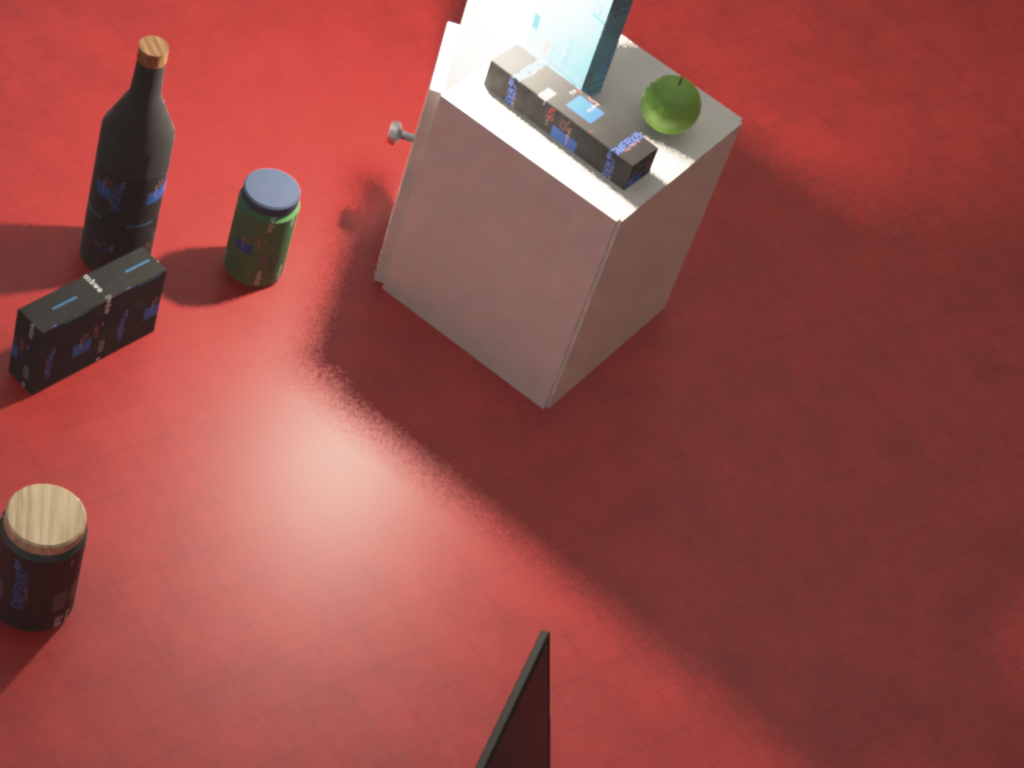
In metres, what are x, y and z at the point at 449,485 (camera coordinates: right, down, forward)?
(-0.065, 0.105, 2.674)

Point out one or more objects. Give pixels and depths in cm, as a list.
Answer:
- jar (40, 556): 234.3 cm

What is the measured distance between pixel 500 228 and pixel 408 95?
0.437 metres

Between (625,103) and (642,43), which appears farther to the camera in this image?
(642,43)

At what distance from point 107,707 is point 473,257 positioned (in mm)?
637

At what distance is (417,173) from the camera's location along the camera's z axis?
2706 millimetres

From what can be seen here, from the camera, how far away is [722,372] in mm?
2879

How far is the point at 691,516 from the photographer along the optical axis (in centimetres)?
272.7

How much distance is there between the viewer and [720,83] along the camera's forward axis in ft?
10.530

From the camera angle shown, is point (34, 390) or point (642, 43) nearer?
point (34, 390)

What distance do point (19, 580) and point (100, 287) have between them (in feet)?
1.205

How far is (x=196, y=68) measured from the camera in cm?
299.5

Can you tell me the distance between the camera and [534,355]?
274.1cm

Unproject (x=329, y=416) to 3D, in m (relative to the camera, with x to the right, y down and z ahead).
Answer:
(-0.191, 0.034, 2.696)

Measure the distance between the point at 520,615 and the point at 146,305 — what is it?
0.503 meters

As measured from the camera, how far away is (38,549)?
2.335 metres

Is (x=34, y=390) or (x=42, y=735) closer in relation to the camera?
(x=42, y=735)

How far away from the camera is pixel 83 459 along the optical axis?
8.464 ft
